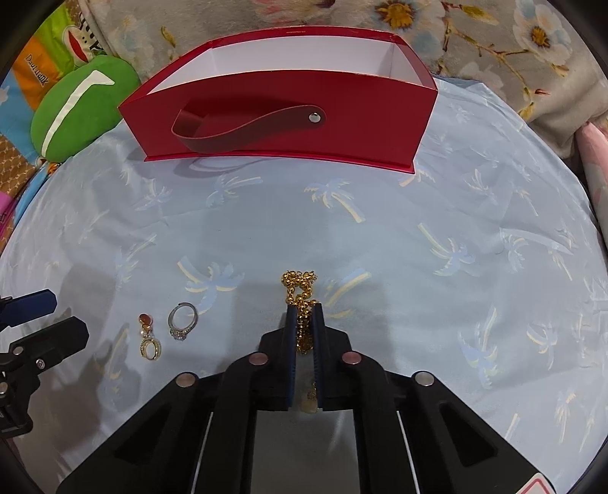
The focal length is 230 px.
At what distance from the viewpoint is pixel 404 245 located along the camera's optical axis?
0.16 m

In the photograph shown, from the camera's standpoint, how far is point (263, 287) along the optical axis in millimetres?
140

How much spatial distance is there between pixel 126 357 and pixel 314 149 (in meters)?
0.23

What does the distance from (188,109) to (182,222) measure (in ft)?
0.37

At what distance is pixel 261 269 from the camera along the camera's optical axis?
148 mm

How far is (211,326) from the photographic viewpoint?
0.13 meters

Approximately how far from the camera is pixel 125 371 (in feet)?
0.34

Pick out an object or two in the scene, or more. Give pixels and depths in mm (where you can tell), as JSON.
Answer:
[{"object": "gold bead chain", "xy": [300, 293]}, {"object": "palm-print cloth", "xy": [418, 266], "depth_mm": 147}]

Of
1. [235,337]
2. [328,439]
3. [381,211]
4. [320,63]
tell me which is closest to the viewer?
[328,439]

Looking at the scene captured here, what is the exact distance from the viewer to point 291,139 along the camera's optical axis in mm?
202

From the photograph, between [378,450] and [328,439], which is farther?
[328,439]

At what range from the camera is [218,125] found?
192mm

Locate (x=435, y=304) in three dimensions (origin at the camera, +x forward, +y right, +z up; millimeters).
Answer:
(130, 82, -31)

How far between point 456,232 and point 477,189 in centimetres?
8.7

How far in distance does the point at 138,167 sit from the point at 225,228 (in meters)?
0.20

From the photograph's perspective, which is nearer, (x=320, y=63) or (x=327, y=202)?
(x=327, y=202)

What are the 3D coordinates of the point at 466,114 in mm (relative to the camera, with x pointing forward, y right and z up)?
(266, 261, 231)

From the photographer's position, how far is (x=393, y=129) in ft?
0.56
